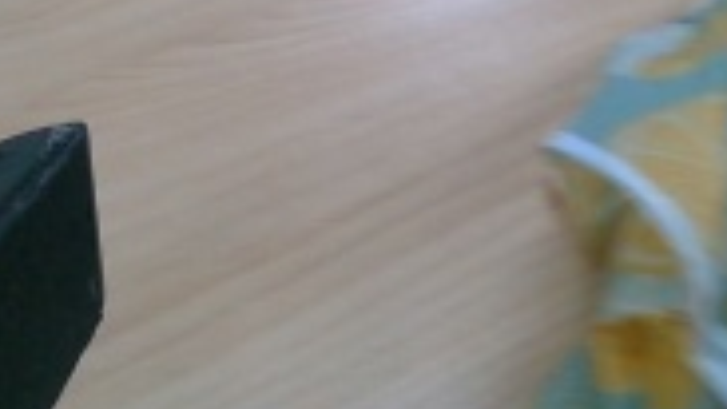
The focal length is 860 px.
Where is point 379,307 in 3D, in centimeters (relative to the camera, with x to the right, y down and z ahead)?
(0.4, 2.9, 25.2)

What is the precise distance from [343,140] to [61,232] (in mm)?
206

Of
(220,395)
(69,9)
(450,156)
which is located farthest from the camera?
(69,9)

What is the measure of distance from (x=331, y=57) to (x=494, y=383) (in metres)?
0.136

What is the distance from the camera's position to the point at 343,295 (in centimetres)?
25.5

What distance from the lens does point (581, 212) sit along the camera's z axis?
249 mm

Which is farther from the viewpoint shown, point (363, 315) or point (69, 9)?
point (69, 9)

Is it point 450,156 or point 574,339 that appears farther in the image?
point 450,156

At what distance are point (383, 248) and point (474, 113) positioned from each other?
0.063 metres

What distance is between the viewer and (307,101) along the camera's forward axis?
30.1cm

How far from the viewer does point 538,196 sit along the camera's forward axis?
0.274m

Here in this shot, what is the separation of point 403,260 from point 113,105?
0.121 meters

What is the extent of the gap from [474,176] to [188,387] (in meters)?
0.110

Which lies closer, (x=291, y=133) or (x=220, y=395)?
(x=220, y=395)

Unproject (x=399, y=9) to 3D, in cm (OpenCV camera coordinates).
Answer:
(1.4, -7.6, 32.8)

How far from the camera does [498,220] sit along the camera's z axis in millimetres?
269

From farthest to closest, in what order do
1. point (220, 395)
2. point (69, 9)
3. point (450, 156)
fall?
point (69, 9), point (450, 156), point (220, 395)

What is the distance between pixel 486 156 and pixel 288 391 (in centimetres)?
10.1

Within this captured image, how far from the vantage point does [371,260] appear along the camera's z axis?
0.262m

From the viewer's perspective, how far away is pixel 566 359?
0.234 metres

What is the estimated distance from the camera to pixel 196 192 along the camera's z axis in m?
0.279

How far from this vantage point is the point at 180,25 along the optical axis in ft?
1.075

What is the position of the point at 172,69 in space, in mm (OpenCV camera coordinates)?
(-70, -50, 314)
